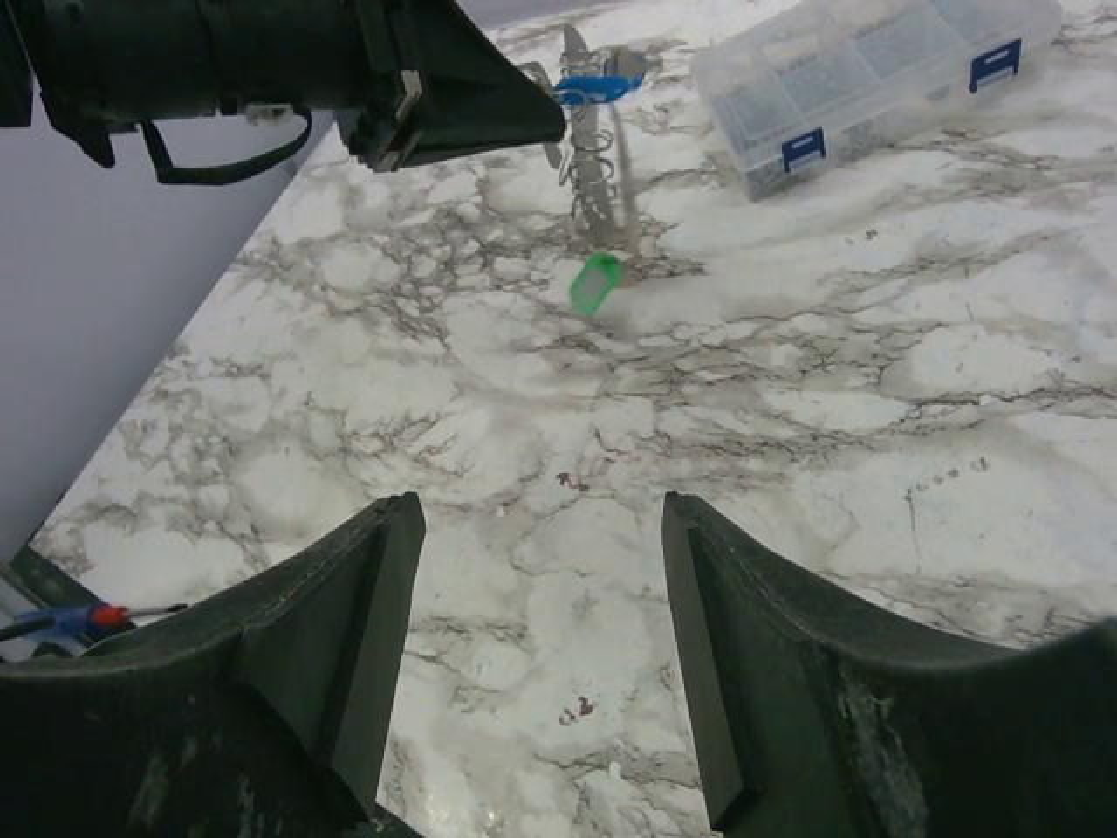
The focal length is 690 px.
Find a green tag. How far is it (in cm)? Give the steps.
Location: (599, 278)
Endpoints: (576, 306), (614, 257)
Apparent span = sqrt((614 - 576)^2 + (306 - 257)^2) = 62 px
True span ≈ 4.6 cm
Distance from the camera = focal length * true span / apparent span = 690 * 4.6 / 62 = 51.2 cm
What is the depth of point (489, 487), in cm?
44.8
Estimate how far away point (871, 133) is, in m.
0.451
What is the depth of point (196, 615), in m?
0.085
